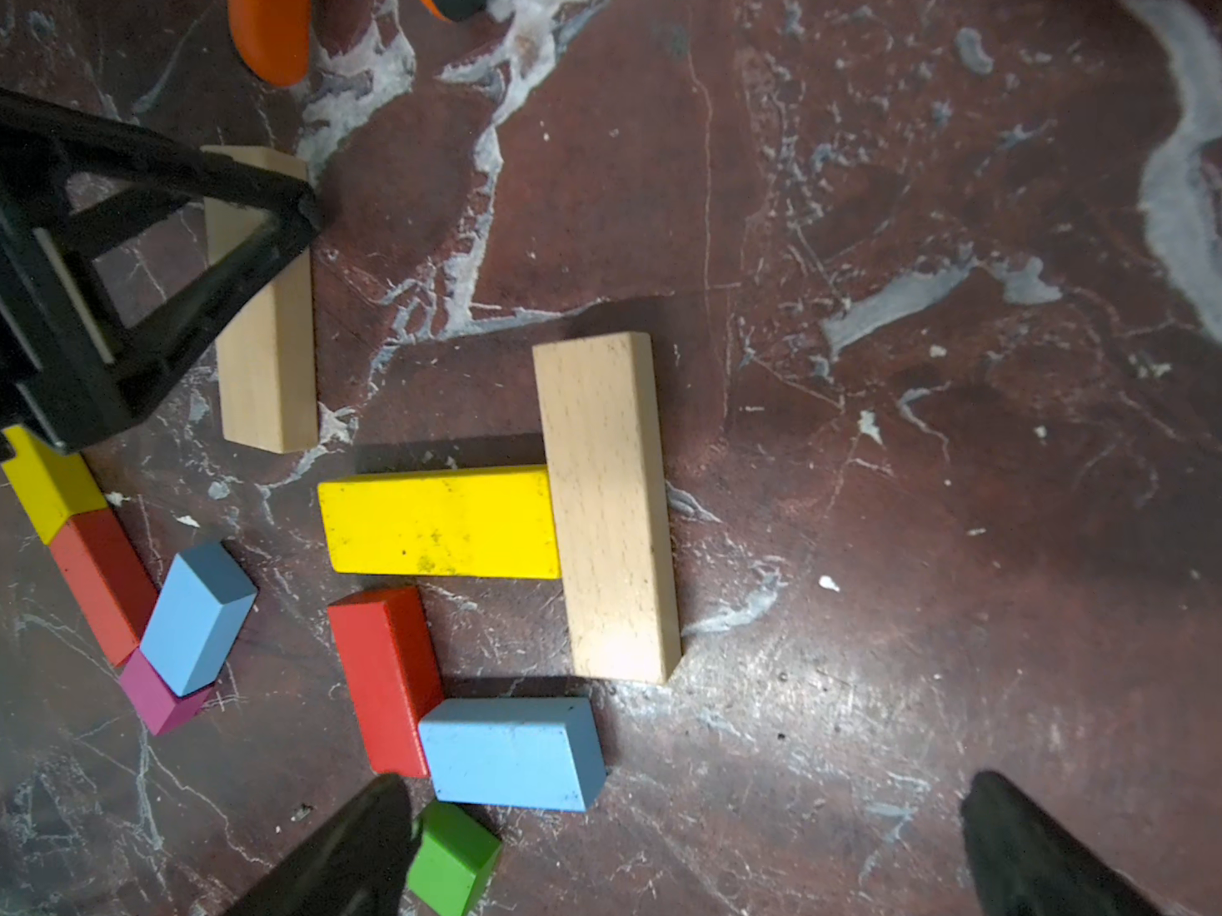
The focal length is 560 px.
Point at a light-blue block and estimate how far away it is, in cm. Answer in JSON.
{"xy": [511, 750], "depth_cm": 18.0}
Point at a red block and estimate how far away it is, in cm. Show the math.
Pixel: (377, 622)
Opposite edges: (370, 591), (419, 777)
Span in pixels = √((419 - 370)² + (777 - 591)²) = 192 px
Actual span ≈ 6.3 cm
Depth = focal length × actual span / span in pixels = 560 × 6.3 / 192 = 18.4 cm
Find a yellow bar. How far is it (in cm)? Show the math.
Pixel: (422, 521)
Opposite edges: (435, 472), (441, 575)
Span in pixels = √((441 - 435)² + (575 - 472)²) = 103 px
Actual span ≈ 3.1 cm
Depth = focal length × actual span / span in pixels = 560 × 3.1 / 103 = 16.9 cm
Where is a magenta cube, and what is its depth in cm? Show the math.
Pixel: (156, 702)
Opposite edges: (119, 678), (194, 715)
Span in pixels = √((194 - 119)² + (715 - 678)²) = 84 px
Actual span ≈ 3.6 cm
Depth = focal length × actual span / span in pixels = 560 × 3.6 / 84 = 24.0 cm
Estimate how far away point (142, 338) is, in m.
0.143
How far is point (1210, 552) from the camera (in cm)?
12.0
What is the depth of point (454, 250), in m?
0.171
